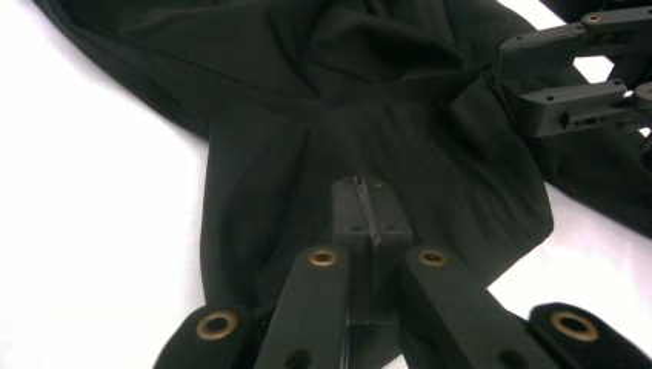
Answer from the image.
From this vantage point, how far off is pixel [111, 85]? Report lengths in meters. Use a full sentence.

From where the picture was taken, pixel [111, 85] is about 0.140 m away.

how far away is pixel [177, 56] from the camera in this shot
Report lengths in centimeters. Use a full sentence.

The camera is separated from pixel [177, 56] by 15.7 cm.

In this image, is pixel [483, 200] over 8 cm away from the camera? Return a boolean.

True

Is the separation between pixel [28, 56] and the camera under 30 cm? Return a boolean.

True

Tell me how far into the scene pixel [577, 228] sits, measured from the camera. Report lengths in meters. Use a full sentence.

From where the picture was taken, pixel [577, 228] is about 0.224 m away.

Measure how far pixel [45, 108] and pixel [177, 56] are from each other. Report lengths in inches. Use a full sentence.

In the real scene, pixel [45, 108] and pixel [177, 56] are separated by 2.3 in, point to point.

